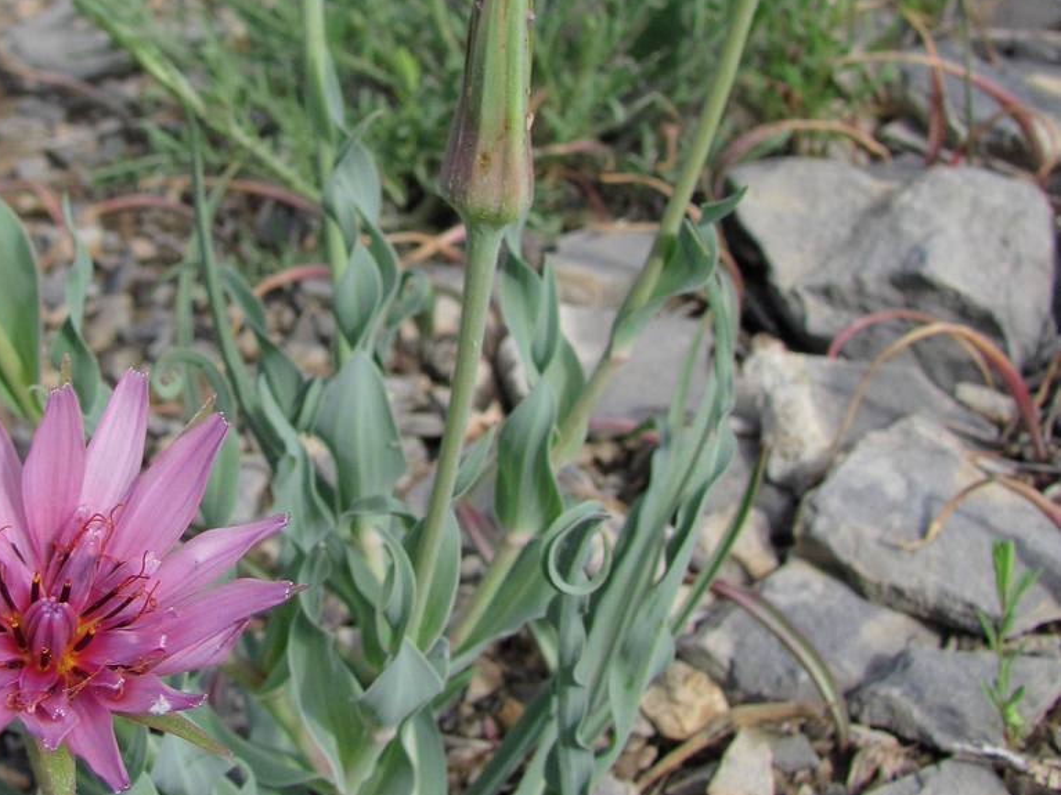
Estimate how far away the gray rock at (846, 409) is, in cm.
29.6
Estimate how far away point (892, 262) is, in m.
0.312
